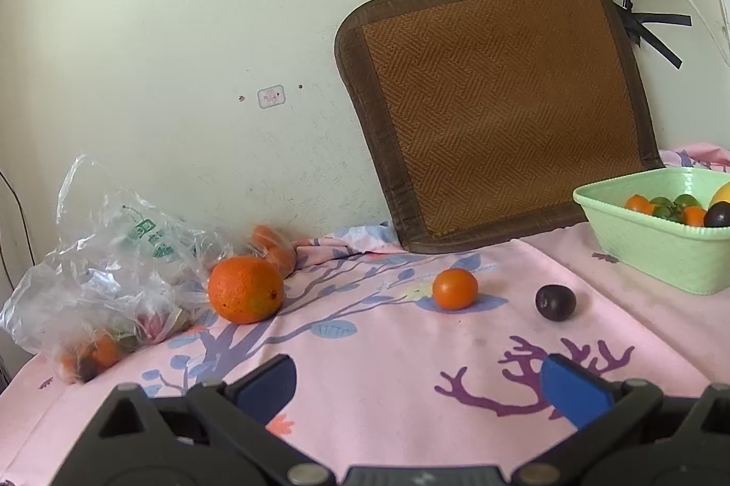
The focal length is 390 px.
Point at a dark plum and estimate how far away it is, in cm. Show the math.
Location: (555, 303)
Edges: (556, 284), (556, 321)
Apparent size = 321 - 284 = 37 px
Physical size ~ 2.3 cm
Depth = focal length * physical size / apparent size = 390 * 2.3 / 37 = 24.2 cm
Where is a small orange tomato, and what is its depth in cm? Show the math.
Location: (454, 289)
Edges: (432, 289), (478, 289)
Apparent size = 478 - 432 = 46 px
Physical size ~ 3.3 cm
Depth = focal length * physical size / apparent size = 390 * 3.3 / 46 = 28.0 cm
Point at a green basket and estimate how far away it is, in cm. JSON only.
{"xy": [670, 248], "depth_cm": 22.0}
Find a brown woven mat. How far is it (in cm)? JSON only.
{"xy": [497, 112], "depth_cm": 44.7}
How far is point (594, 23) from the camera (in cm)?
41.0
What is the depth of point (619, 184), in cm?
34.0
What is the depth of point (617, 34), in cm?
41.9
